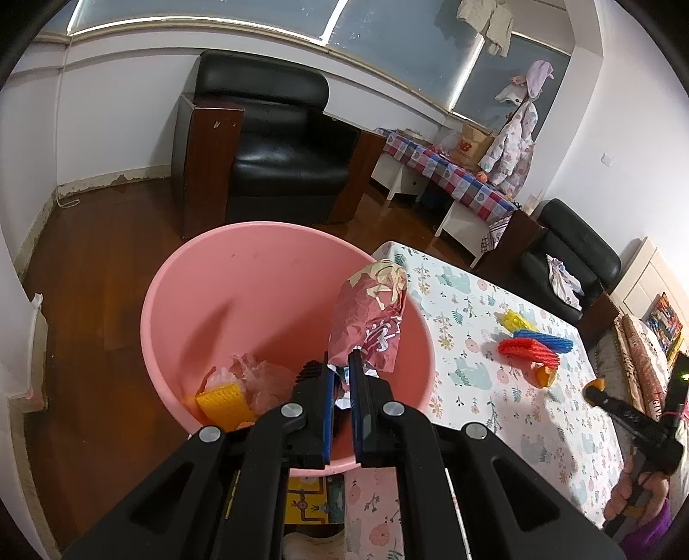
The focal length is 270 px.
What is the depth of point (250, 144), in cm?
98.9
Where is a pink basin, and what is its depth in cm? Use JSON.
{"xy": [259, 276], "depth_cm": 27.8}
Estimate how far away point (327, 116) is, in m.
1.17
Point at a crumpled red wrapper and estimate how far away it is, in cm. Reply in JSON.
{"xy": [372, 318], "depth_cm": 13.0}
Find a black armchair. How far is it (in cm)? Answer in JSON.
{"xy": [280, 141], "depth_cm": 116.4}
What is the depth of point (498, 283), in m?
1.48
